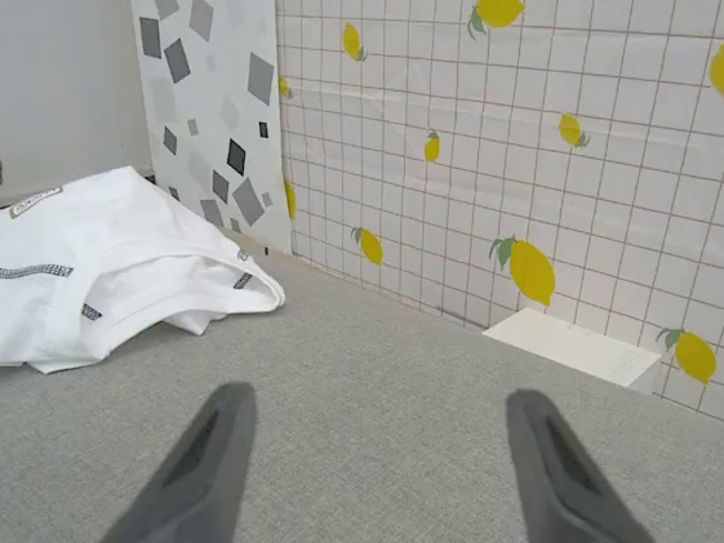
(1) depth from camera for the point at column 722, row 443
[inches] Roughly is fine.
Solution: Maybe 14 inches.
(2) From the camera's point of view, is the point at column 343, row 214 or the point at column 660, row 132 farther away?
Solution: The point at column 343, row 214, I'd say.
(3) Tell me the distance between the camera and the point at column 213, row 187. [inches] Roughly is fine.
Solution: Its depth is about 60 inches.
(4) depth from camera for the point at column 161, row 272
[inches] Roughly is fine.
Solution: 17 inches.
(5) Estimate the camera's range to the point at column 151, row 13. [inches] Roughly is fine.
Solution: Estimated at 58 inches.
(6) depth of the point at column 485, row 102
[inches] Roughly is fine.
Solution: I'd say 38 inches.
